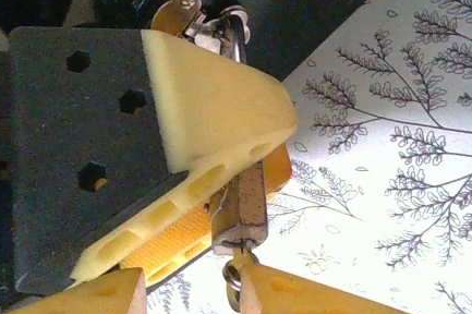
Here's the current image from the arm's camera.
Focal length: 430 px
Right now, the small brass padlock at (x=252, y=195) is 1 inch from the gripper tips.
